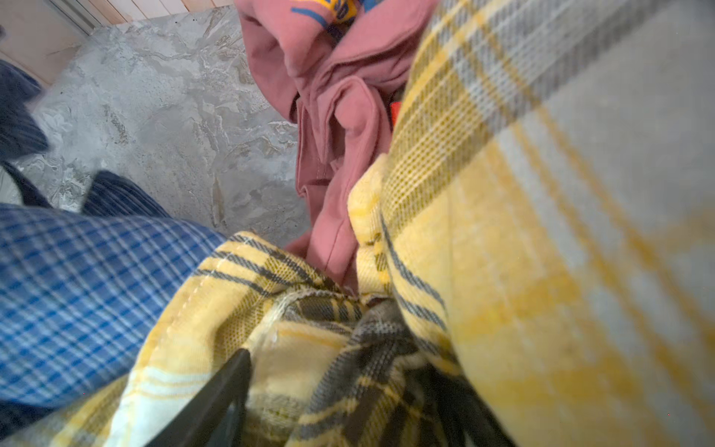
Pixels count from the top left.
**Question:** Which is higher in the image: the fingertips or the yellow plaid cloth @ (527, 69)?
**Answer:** The yellow plaid cloth @ (527, 69) is higher in the image.

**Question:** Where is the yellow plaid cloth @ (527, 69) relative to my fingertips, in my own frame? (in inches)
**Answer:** The yellow plaid cloth is 1.4 in right, 3.5 in up and 0.4 in back.

